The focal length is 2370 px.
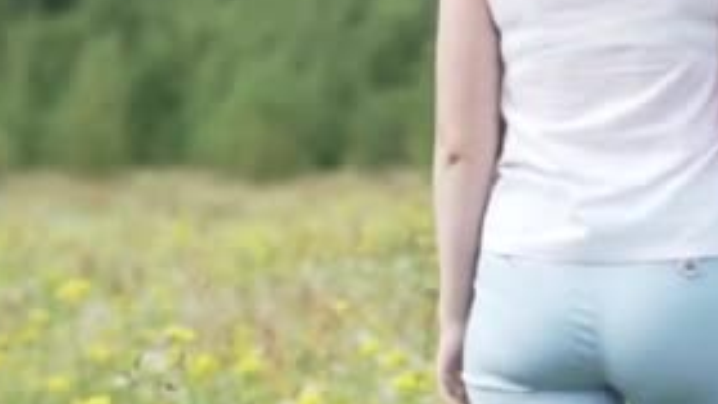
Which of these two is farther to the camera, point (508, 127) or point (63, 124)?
point (63, 124)

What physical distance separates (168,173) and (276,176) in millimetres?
4453

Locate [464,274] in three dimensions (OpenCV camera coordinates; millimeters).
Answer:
(148, 101, 3330)

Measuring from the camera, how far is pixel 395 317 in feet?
27.9

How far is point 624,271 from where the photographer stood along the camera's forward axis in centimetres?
309

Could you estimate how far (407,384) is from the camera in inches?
222

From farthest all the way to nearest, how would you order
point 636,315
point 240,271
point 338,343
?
point 240,271
point 338,343
point 636,315

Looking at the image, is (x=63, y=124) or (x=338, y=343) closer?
(x=338, y=343)

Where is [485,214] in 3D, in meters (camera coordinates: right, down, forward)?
(0.18, 0.02, 3.31)

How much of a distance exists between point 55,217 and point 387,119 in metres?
22.5

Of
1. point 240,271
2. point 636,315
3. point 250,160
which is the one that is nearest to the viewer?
point 636,315

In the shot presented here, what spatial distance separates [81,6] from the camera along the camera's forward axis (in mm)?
49824

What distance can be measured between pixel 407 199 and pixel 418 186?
3.54m

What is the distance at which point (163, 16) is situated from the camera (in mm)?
49213

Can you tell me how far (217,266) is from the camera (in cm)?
1245

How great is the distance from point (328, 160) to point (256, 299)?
33137 mm

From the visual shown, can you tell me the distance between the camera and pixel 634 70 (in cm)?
314

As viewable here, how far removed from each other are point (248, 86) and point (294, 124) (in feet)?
3.56

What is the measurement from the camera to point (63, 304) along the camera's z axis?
35.1 ft

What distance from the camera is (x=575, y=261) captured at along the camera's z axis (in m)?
3.10

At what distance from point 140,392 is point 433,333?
945mm

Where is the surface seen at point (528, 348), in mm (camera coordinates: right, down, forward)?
(226, 195, 3141)

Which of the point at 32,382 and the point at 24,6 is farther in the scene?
the point at 24,6
